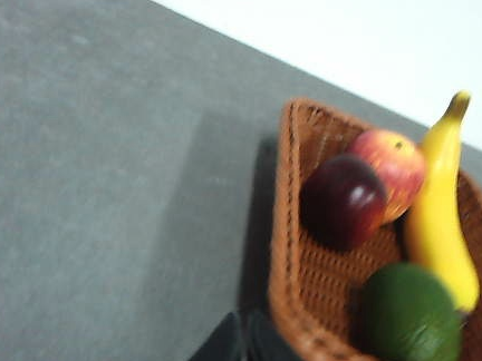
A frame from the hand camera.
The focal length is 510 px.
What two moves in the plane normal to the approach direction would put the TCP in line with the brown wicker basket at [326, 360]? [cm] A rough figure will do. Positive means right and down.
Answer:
+4, +7
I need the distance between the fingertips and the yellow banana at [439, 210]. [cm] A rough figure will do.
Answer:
32
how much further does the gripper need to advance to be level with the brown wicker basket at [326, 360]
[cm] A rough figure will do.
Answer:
8
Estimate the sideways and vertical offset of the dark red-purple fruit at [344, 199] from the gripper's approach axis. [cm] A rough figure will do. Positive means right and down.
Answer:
+7, +5
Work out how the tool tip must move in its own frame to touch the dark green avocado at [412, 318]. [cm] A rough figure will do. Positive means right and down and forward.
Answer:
+9, +8, +13
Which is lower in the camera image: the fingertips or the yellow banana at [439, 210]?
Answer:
the fingertips
